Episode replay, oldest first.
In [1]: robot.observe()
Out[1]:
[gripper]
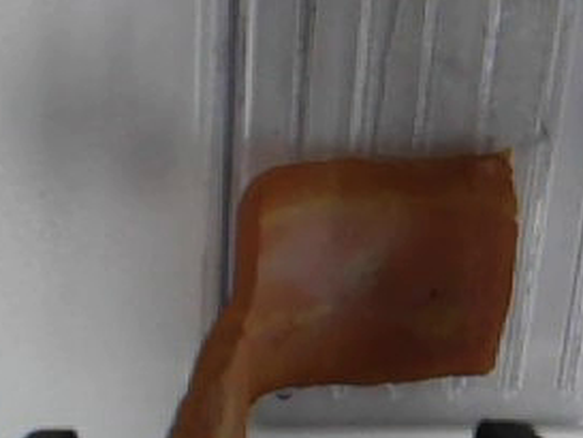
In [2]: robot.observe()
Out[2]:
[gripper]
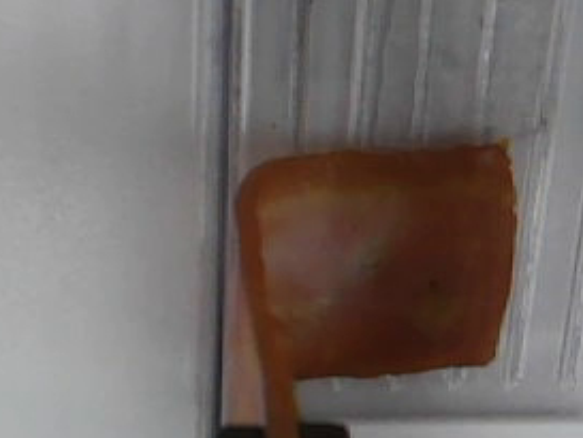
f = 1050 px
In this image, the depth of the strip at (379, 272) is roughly 18.7cm.
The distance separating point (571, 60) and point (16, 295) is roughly 10.5cm.
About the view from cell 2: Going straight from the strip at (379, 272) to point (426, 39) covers 4.1cm.
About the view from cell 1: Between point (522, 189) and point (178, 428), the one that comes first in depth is point (178, 428).
